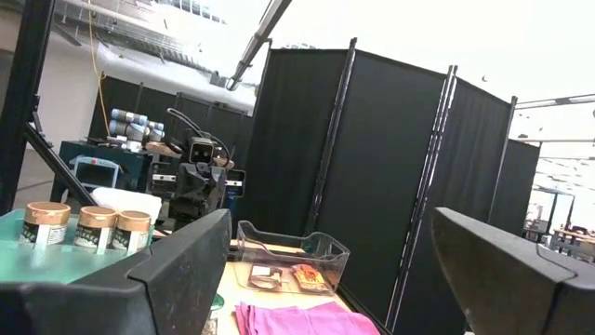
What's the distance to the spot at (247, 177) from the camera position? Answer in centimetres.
Around 175.1 cm

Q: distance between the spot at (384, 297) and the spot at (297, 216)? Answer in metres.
Around 0.642 m

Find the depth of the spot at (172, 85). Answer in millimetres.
Around 4739 mm

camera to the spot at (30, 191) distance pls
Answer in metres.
Around 3.414 m

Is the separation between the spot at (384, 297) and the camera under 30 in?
No

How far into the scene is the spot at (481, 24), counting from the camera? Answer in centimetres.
Around 277.0 cm

